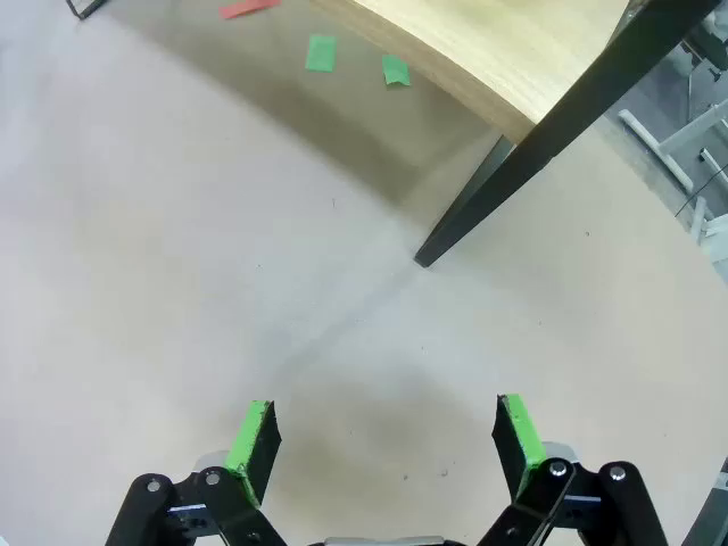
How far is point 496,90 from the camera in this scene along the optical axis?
11.3 centimetres

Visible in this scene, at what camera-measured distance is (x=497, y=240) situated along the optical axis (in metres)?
0.280

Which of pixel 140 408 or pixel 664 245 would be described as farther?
pixel 664 245

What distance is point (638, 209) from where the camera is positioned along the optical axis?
304 millimetres

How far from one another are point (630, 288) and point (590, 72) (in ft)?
0.887

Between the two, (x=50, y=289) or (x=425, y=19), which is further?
(x=50, y=289)

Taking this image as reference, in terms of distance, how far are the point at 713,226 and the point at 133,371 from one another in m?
1.843

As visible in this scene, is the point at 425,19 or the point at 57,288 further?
the point at 57,288

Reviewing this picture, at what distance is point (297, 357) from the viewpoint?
0.251m

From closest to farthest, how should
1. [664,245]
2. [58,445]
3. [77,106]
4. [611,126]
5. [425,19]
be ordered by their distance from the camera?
[425,19] < [58,445] < [77,106] < [664,245] < [611,126]

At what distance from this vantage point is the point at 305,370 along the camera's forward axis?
250 mm

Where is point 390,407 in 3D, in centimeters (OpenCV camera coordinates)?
(1.7, 7.9, 25.2)

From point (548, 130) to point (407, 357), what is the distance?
180 mm

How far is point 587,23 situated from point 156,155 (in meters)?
0.278

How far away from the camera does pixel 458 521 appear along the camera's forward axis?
9.61 inches

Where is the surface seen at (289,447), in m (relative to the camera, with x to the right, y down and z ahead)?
(-0.047, 0.102, 0.241)

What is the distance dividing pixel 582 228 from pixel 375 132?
0.582 ft

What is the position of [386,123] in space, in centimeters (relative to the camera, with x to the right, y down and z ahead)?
(1.6, -11.8, 28.5)

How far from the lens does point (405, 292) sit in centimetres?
26.6

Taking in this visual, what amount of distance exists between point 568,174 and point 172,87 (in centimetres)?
32.4

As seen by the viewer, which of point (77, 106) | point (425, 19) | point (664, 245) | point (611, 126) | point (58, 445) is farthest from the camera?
point (611, 126)

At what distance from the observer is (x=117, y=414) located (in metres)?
0.230

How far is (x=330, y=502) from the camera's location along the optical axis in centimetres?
23.8
